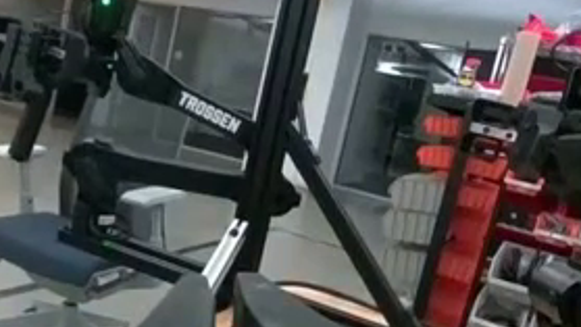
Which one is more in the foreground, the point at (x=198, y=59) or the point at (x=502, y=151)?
The point at (x=502, y=151).

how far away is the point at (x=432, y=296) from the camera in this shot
Somewhere near 9.2 feet.

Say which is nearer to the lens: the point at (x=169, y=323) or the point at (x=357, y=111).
the point at (x=169, y=323)

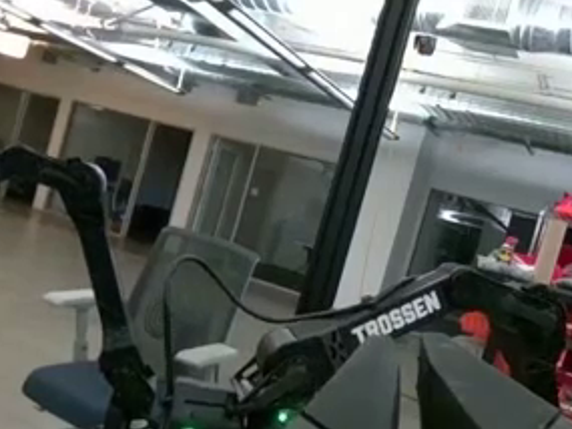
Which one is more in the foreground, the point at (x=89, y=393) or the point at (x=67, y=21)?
The point at (x=89, y=393).

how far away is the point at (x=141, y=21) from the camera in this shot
Somewhere near 17.4 feet.

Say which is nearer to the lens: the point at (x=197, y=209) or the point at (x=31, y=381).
the point at (x=31, y=381)

